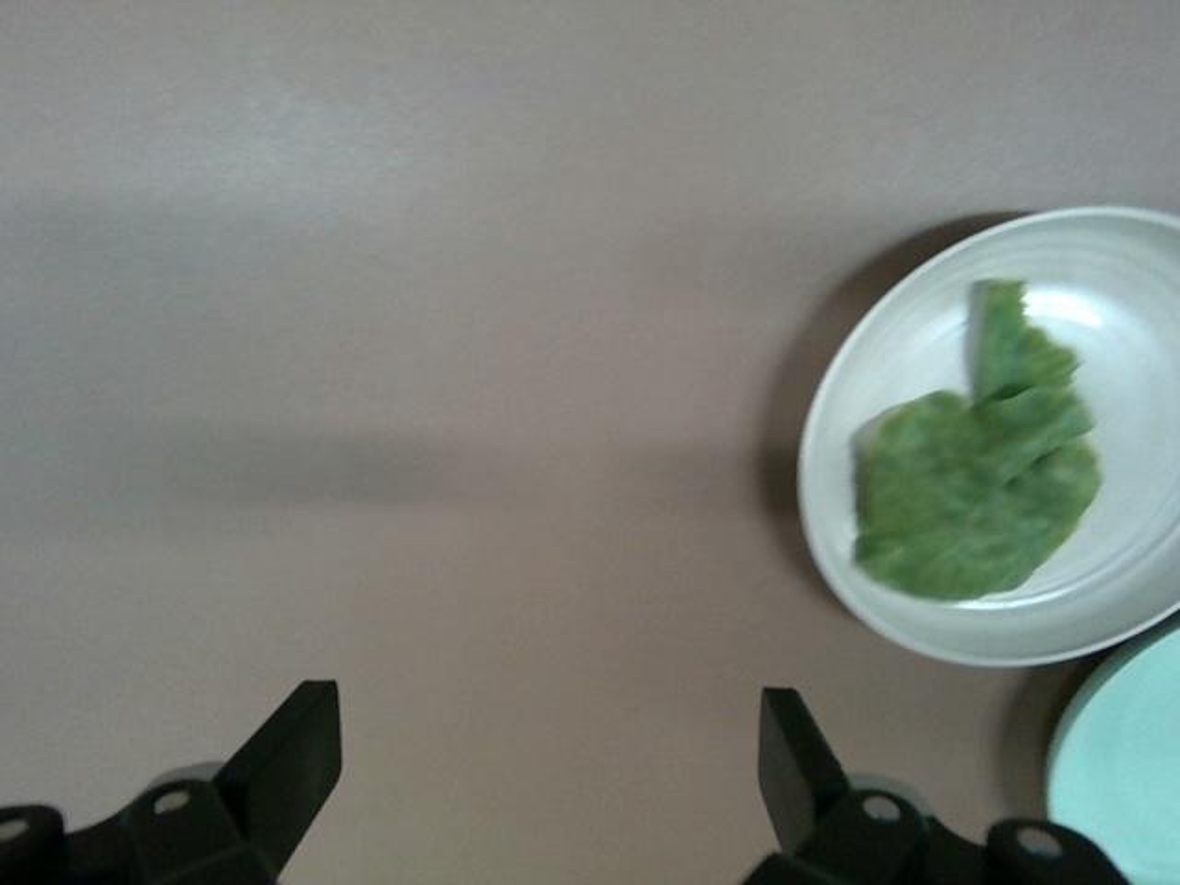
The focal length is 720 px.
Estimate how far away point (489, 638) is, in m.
0.355
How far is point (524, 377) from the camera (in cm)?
31.2
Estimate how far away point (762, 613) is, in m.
0.346
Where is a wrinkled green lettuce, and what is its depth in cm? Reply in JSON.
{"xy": [972, 487], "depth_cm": 30.1}
